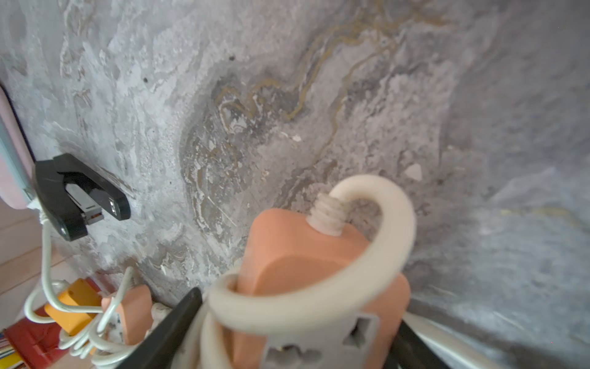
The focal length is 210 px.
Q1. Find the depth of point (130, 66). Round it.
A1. approx. 5 inches

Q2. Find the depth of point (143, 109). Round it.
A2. approx. 5 inches

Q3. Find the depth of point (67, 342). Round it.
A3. approx. 12 inches

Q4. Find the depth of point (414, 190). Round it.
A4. approx. 3 inches

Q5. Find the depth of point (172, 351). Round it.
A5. approx. 3 inches

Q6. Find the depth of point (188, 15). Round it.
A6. approx. 4 inches

